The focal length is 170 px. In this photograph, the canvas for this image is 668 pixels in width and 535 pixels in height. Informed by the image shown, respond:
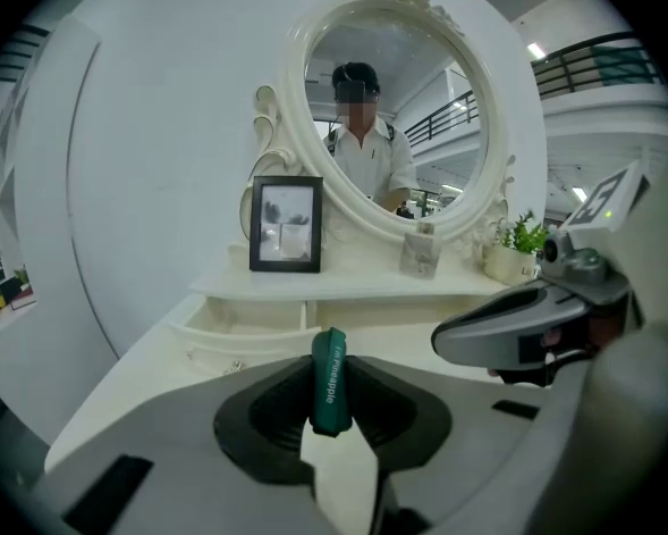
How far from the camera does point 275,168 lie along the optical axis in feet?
0.886

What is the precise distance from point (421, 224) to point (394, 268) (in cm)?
10.0

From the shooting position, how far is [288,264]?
10.43 inches

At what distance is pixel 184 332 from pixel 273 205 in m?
0.217

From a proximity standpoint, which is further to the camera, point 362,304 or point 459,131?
point 459,131

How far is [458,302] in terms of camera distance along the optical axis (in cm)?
39.1

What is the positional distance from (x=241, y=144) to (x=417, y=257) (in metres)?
0.373

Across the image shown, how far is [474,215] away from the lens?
32.5 cm

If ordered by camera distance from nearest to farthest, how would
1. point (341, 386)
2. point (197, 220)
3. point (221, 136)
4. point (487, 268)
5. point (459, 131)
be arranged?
point (341, 386)
point (221, 136)
point (197, 220)
point (487, 268)
point (459, 131)

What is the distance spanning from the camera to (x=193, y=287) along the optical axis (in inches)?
7.72

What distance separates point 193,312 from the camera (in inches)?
6.92

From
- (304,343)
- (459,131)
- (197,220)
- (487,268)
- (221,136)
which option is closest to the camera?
(304,343)

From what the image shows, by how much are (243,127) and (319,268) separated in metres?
0.294

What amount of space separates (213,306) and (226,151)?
27.9 centimetres

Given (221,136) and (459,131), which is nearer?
(221,136)

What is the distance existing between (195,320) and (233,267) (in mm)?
116

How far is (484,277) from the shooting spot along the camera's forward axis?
0.330 metres

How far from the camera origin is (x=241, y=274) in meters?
0.248

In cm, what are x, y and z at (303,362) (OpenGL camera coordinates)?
(-1.8, -5.7, -9.2)

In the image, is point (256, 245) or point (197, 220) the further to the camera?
point (197, 220)

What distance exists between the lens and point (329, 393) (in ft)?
0.284

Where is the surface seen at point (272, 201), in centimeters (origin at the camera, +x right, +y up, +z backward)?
(-9.9, 10.7, -25.7)

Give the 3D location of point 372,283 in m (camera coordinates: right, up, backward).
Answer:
(0.059, -0.024, -0.259)
